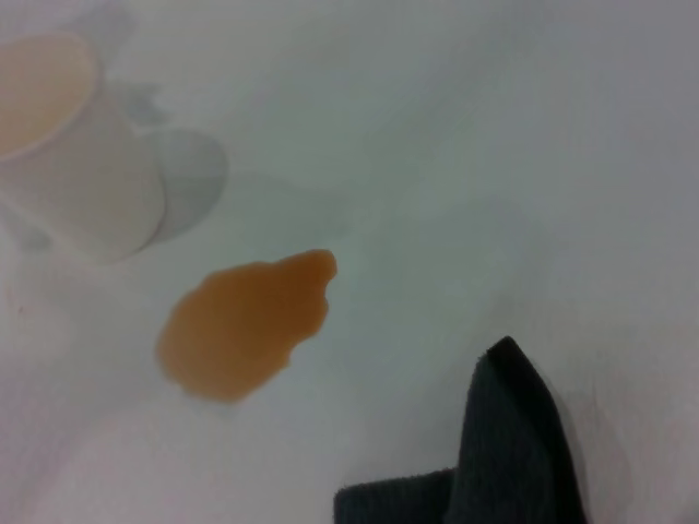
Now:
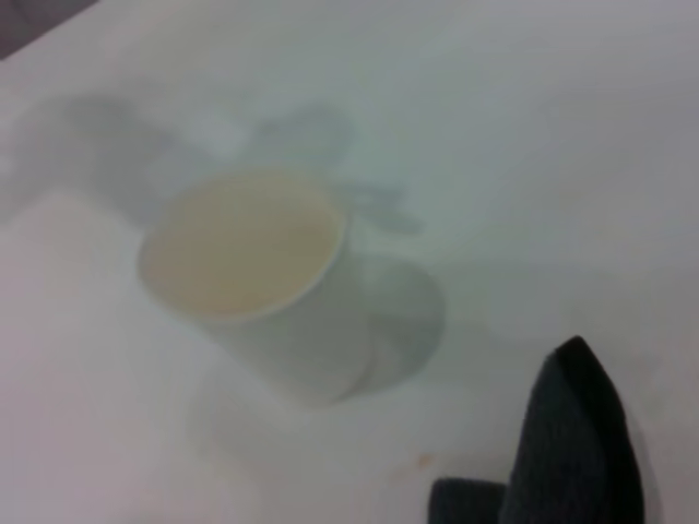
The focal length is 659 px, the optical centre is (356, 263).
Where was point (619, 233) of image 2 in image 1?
[375, 82]
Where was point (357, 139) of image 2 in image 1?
[159, 34]
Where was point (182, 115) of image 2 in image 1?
out of view
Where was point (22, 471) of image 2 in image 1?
out of view
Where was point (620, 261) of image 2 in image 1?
[375, 103]
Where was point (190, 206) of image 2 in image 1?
out of view
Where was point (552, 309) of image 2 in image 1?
[321, 148]
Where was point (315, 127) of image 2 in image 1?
[120, 29]
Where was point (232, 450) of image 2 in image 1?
[55, 301]
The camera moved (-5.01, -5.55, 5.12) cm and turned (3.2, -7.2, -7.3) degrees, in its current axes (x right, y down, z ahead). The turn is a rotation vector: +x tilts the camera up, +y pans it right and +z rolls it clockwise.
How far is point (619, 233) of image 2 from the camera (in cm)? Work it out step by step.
Match in image 1: (375, 82)
Lens distortion: small
With the camera's turn undone = (375, 82) rotated by (-3.2, 7.2, 7.3) degrees = (478, 128)
Shift in x = 478 - 619 = -141 px
Pixels from centre = 478 - 356 = 122 px
Depth = (focal length * move right - pixels from centre * move ahead) / shift = (659 * (-5.01) - 122 * 5.12) / (-141) = (-3301.59 - 624.64) / (-141) = -3926.23 / (-141) = 27.8 cm
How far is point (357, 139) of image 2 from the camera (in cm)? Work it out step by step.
Match in image 1: (159, 34)
Lens distortion: small
With the camera's turn undone = (159, 34) rotated by (-3.2, 7.2, 7.3) degrees = (276, 63)
Shift in x = 276 - 357 = -81 px
Pixels from centre = 276 - 356 = -80 px
Depth = (focal length * move right - pixels from centre * move ahead) / shift = (659 * (-5.01) - (-80) * 5.12) / (-81) = (-3301.59 - (-409.6)) / (-81) = -2891.99 / (-81) = 35.7 cm
